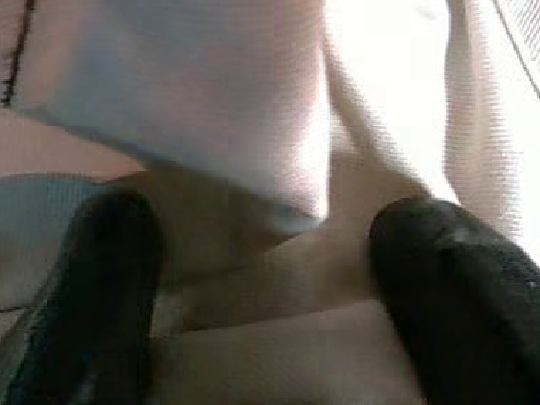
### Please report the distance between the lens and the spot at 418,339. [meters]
0.076 m

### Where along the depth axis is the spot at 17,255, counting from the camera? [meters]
0.098 m

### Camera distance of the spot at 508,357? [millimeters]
75 mm

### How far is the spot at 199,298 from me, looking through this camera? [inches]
3.7 in

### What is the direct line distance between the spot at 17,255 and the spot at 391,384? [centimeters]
6.5 cm

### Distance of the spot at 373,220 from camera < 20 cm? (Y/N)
Y

